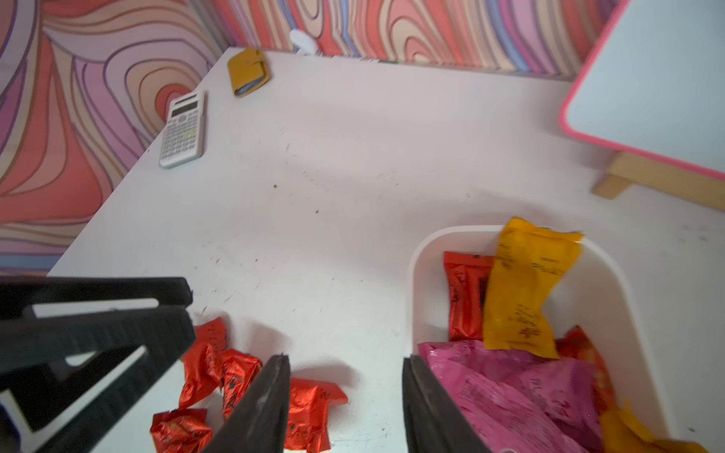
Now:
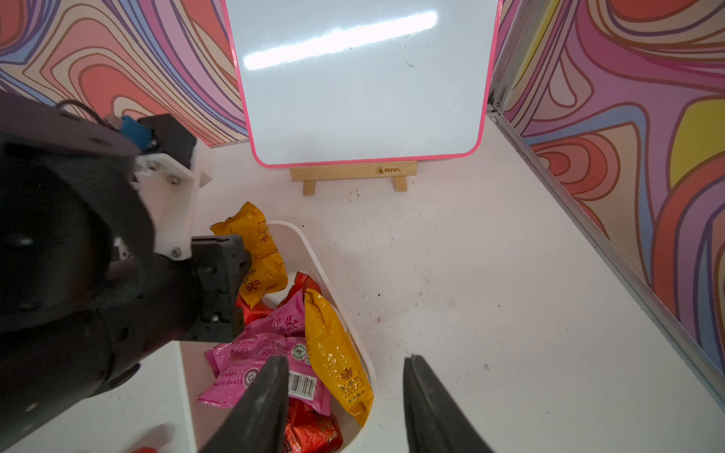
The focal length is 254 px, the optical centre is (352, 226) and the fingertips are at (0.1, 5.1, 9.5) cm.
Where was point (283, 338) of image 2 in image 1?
[550, 425]
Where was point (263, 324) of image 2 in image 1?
[510, 373]
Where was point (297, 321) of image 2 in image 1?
[570, 405]
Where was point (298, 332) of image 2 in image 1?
[572, 424]
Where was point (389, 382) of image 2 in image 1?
out of view
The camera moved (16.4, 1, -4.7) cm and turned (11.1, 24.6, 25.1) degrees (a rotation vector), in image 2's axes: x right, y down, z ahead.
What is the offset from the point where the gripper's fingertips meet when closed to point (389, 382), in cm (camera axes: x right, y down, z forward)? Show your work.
Match in image 1: out of view, so can't triangulate
Depth ~ 28.6 cm
Right of the camera ~ 4.3 cm
Down from the camera ~ 16.5 cm
From the fingertips = (right, down, depth) - fingertips = (4.3, 16.5, 28.6) - (0.1, 5.1, 9.5) = (4.2, 11.4, 19.1) cm
If I closed now, would that point be between the fingertips? no
